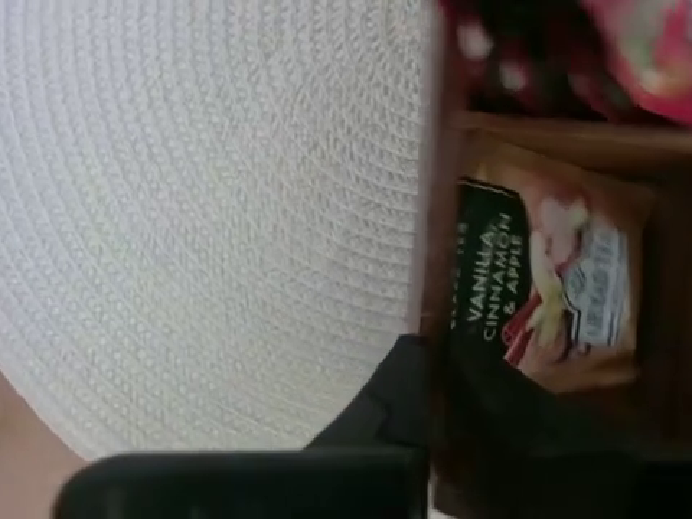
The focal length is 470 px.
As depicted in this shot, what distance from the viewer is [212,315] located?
0.161 m

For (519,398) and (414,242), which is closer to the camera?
(519,398)

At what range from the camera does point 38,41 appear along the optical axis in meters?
0.166

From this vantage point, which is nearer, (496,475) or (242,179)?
(496,475)

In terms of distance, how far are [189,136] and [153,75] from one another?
2.4cm

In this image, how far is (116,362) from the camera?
0.539 feet

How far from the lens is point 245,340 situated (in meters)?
0.160

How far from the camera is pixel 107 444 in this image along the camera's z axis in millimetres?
165

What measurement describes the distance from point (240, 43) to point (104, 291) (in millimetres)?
95

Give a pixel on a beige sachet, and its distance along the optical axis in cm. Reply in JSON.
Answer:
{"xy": [542, 281], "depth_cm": 11.0}

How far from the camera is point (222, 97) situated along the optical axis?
16.1 cm

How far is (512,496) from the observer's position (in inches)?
2.35

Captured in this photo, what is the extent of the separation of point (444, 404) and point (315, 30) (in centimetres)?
12.7

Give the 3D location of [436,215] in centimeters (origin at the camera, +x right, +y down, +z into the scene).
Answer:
(2.1, -1.0, 10.7)

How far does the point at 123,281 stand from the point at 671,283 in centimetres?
16.8

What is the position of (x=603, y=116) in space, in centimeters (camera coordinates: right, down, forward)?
(5.9, -3.3, 10.2)

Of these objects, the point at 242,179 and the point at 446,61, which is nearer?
the point at 446,61

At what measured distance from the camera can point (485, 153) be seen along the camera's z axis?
10.8 cm
